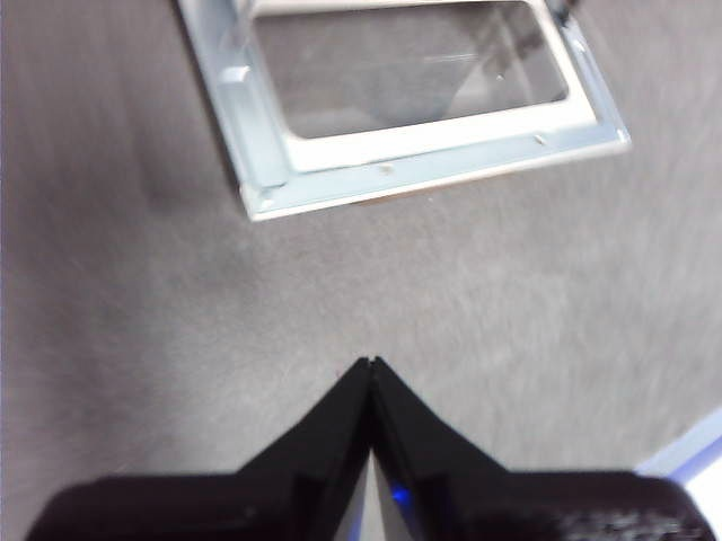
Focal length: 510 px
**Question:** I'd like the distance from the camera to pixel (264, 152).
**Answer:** 278 mm

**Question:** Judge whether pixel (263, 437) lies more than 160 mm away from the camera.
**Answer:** yes

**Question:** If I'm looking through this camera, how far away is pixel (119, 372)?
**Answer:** 266 mm

